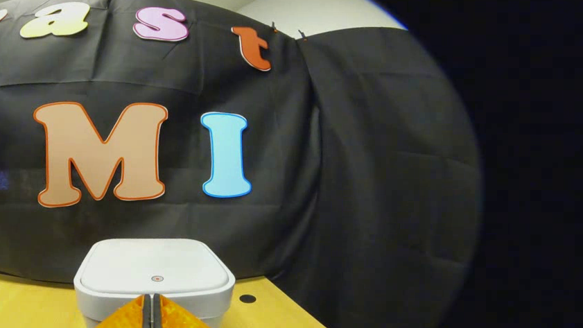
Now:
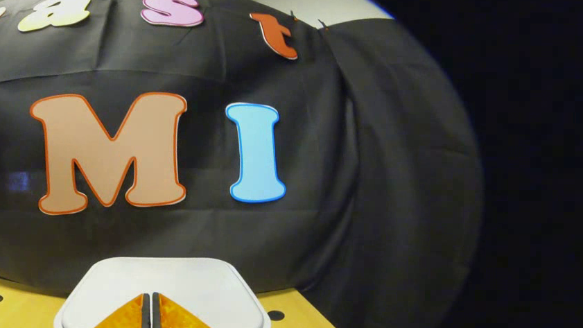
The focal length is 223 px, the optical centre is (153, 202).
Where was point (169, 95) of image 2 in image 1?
[153, 105]
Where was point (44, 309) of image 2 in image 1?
[37, 299]
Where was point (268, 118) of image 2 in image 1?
[238, 125]
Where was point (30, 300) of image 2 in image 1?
[23, 291]
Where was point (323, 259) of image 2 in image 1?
[289, 249]
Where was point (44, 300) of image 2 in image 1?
[37, 290]
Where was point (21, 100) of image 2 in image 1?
[22, 104]
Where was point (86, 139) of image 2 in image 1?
[81, 142]
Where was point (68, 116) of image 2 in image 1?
[67, 121]
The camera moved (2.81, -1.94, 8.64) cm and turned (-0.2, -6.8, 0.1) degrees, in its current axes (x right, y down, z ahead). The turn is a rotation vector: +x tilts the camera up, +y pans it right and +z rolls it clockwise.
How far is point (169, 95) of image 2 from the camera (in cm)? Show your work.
Match in image 1: (153, 105)
Lens distortion: too large to triangulate
Depth by eye: about 45.3 cm
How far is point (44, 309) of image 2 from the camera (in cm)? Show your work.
Match in image 1: (37, 299)
Lens distortion: too large to triangulate
Depth by eye: about 51.4 cm
